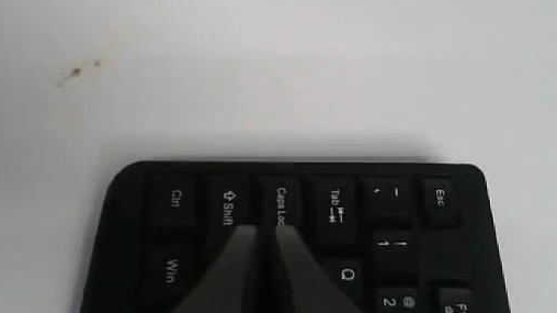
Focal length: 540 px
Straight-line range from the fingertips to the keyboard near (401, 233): 3 inches.
